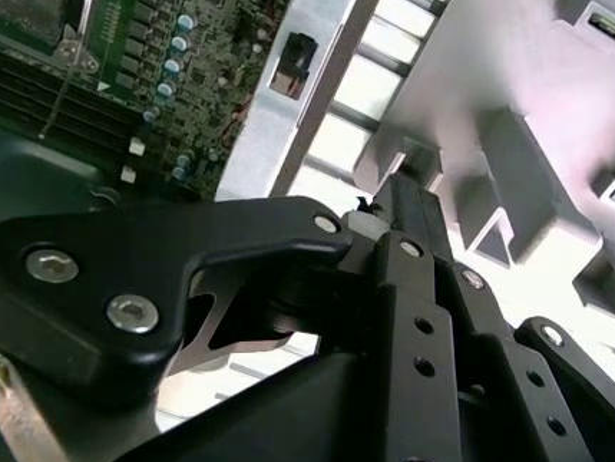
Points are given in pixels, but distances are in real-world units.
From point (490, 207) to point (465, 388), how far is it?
0.851 ft

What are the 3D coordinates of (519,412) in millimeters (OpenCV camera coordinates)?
(31, 27, 81)

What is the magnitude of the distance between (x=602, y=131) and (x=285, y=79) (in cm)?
24.8

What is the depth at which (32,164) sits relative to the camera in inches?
14.12

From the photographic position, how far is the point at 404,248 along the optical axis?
4.67 inches

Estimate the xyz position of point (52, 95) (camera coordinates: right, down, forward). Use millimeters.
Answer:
(-149, -80, 351)

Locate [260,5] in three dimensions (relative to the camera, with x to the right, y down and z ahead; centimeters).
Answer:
(-2.5, -12.1, 31.1)

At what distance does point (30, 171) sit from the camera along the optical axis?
13.87 inches

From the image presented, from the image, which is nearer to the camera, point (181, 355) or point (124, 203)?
point (181, 355)

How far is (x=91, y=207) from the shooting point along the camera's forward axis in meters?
0.346

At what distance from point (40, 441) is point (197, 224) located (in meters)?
0.040

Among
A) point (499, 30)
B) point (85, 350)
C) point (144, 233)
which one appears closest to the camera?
point (85, 350)

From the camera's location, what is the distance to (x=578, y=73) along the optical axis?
12.73 inches

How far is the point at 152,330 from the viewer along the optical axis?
0.242 ft

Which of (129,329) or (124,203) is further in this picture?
(124,203)

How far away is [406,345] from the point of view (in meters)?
0.085

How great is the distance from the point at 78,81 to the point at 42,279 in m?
0.303

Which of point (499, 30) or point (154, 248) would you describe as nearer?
point (154, 248)

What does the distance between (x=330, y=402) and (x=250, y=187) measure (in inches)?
5.11

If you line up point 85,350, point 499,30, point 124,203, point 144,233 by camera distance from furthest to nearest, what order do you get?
1. point 124,203
2. point 499,30
3. point 144,233
4. point 85,350

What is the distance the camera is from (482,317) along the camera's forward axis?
108 mm

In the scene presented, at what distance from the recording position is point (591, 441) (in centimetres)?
9.6

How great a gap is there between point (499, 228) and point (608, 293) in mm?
92
